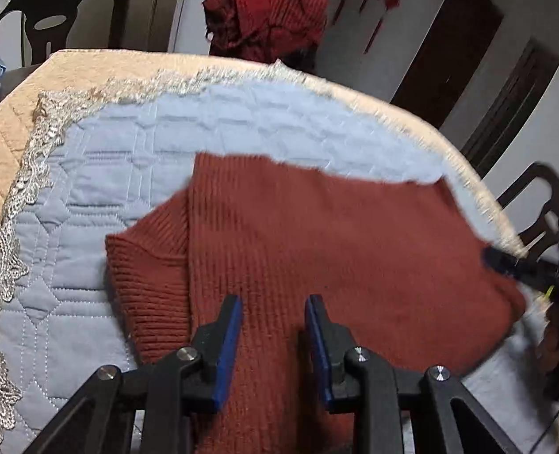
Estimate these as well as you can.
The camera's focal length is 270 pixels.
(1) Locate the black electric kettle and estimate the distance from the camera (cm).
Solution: I can't answer that: there isn't a black electric kettle in the photo.
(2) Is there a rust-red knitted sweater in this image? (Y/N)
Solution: Y
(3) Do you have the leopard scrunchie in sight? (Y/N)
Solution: N
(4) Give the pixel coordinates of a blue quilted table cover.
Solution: column 120, row 174
